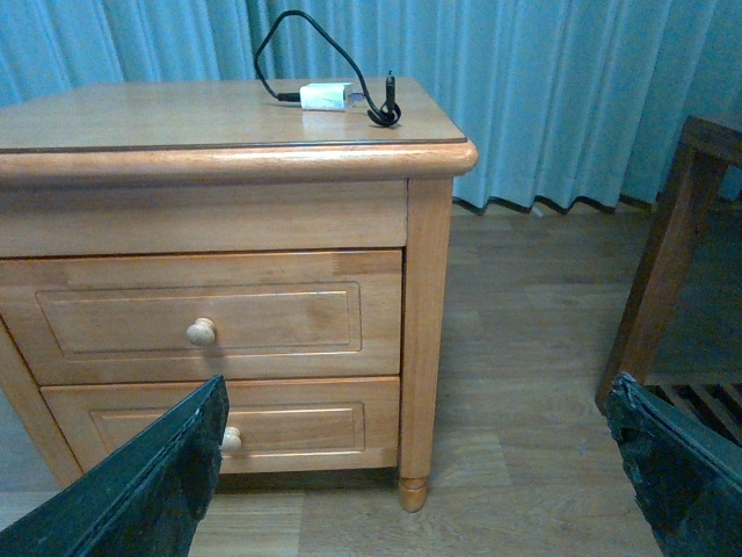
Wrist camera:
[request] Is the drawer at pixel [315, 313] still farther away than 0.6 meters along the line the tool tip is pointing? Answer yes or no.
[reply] no
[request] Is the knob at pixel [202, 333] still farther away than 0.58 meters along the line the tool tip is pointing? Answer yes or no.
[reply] no
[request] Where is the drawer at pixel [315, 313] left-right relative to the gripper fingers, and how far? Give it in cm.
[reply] left 6.0
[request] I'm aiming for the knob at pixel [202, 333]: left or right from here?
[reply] left
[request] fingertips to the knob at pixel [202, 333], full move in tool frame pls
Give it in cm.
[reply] left 16.0, then down 17.5, then forward 25.8
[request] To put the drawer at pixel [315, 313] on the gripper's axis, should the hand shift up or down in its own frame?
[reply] down
